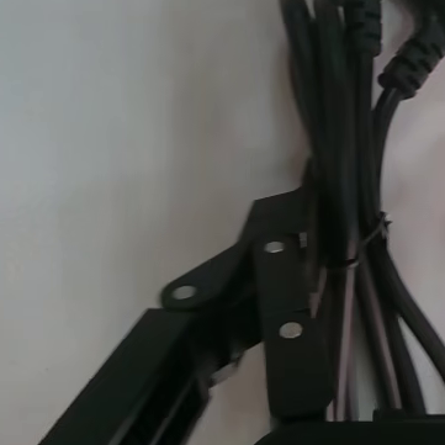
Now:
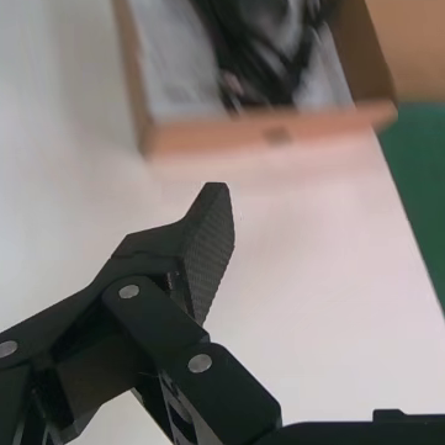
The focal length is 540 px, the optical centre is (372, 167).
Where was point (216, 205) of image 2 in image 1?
on the gripper
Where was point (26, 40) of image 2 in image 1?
out of view
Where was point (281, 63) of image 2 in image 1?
out of view
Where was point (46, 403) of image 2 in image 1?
on the gripper
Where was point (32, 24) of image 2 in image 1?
out of view
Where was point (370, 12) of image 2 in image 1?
out of view
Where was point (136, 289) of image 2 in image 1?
on the gripper
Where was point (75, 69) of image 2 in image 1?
out of view
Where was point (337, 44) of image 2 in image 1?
out of view
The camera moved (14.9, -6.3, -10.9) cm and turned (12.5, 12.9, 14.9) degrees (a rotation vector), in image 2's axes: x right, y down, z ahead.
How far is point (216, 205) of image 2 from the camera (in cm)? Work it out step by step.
In image 1: it moves with the camera, so can't triangulate
Depth ≈ 13.4 cm
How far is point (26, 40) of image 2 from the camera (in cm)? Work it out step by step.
In image 1: out of view, so can't triangulate
Depth ≈ 33.9 cm
